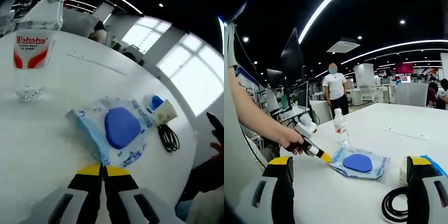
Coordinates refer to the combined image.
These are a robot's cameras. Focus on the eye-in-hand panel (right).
Okay, how far behind the cup at (403, 168) does point (420, 117) sit? In millimetres, please. -> 350 mm
Which one is closer to the lens, the packet at (359, 163) or point (409, 170), in this image? -> point (409, 170)
Is point (326, 182) less than 180 mm away from where the picture was taken? -> no
